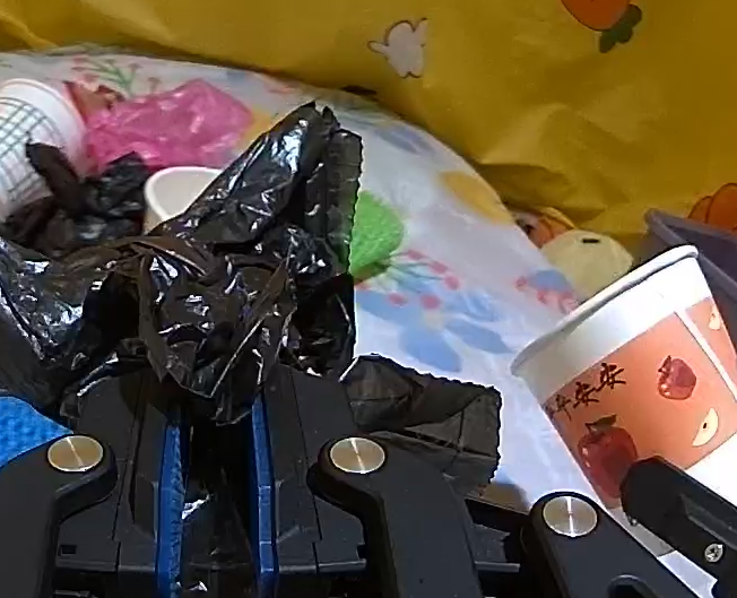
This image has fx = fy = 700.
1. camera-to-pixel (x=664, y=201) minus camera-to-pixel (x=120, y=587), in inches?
Around 26.9 in, I think.
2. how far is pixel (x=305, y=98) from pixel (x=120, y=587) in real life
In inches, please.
The distance is about 21.3 in.
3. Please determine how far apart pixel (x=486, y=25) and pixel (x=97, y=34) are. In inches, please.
14.6 in or so.
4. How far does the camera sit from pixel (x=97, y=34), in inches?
It's 20.4 in away.
